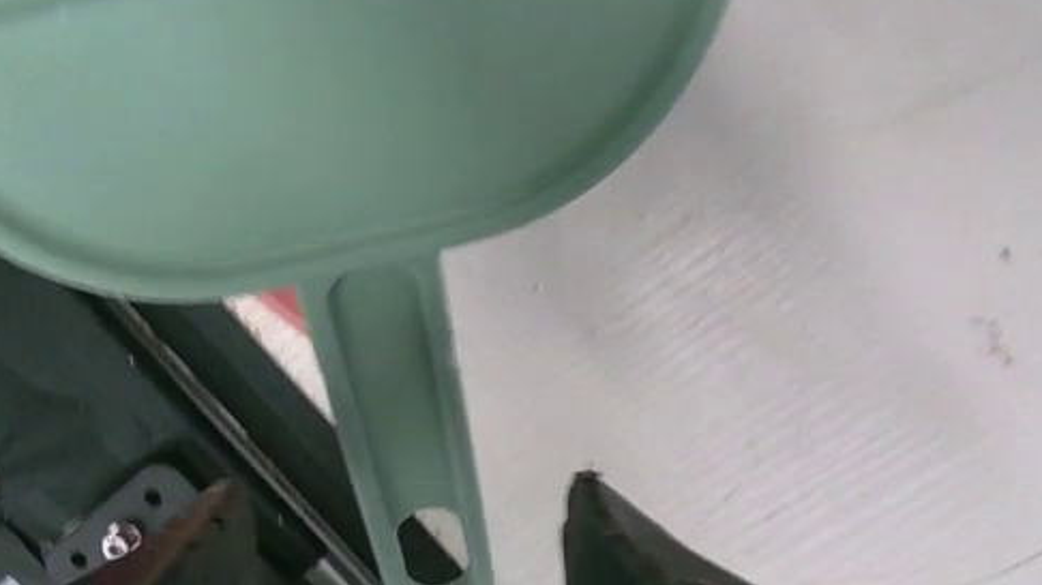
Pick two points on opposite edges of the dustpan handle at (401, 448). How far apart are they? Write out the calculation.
True size ≈ 2.1 cm
Endpoints: (348, 463), (468, 431)
Size in the image = √((468 - 348)² + (463 - 431)²) = 124 px
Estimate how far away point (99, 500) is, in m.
0.320
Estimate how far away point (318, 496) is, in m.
0.310
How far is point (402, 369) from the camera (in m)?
0.148
